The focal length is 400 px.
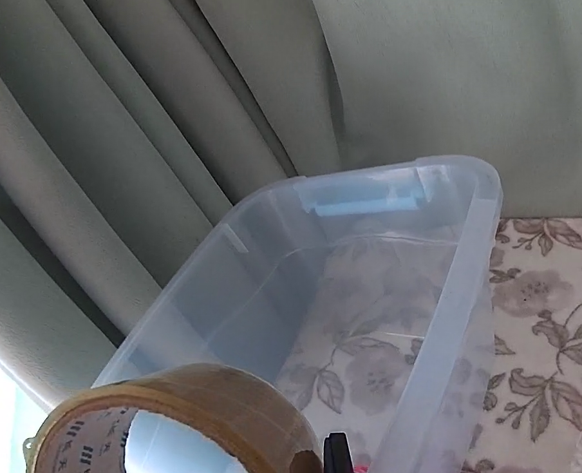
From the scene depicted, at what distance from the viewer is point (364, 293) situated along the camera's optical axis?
0.36 meters

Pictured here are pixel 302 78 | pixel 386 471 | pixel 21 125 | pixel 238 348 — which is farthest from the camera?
pixel 302 78

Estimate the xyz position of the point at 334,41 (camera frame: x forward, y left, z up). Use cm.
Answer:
(33.0, -3.7, 18.2)

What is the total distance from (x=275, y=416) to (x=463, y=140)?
334 millimetres

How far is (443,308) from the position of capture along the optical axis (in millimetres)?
144

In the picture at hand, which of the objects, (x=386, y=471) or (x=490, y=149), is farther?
(x=490, y=149)

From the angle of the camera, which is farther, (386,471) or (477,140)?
(477,140)

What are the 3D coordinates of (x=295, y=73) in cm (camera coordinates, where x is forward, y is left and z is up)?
(37.6, -0.3, 16.7)

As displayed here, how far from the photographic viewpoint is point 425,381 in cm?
12.2

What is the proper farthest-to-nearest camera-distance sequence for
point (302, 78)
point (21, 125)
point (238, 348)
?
point (302, 78) → point (238, 348) → point (21, 125)

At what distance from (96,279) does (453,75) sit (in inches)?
13.23

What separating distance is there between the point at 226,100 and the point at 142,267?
0.645 ft

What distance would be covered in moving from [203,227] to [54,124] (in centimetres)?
18.2

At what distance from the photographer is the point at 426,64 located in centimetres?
31.1

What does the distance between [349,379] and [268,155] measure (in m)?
0.26

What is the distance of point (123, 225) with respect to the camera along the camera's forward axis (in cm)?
32.6

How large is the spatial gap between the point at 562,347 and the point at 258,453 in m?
0.29

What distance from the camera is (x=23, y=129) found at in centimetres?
22.8

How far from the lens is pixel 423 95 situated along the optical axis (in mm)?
336

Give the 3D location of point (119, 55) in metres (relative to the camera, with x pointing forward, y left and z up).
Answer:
(0.335, 0.163, 0.187)

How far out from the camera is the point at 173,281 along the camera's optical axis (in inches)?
11.27

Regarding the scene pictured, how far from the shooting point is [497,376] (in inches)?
10.49

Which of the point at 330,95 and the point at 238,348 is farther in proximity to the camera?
the point at 330,95
